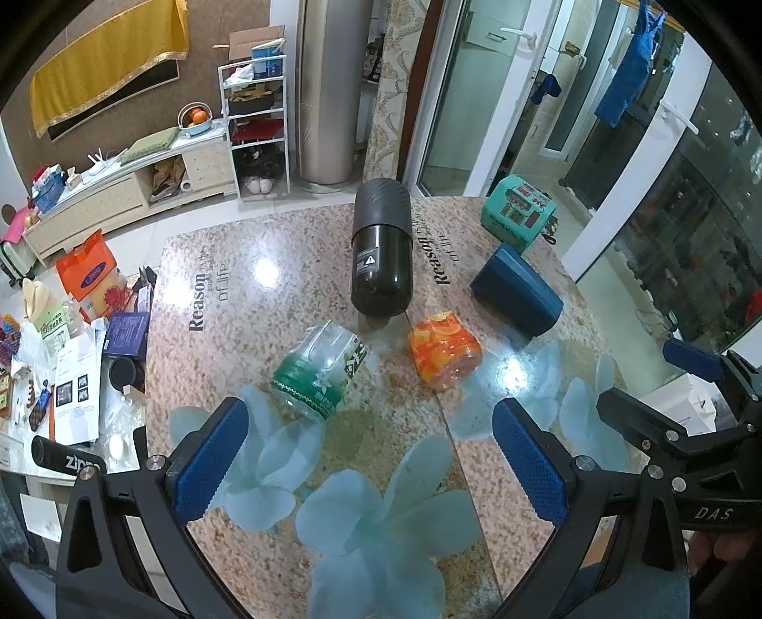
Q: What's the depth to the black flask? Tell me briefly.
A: 0.300 m from the camera.
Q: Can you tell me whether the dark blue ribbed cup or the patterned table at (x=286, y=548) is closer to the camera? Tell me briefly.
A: the patterned table
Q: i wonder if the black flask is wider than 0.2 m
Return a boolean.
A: false
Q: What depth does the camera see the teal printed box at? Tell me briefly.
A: 0.375 m, roughly.
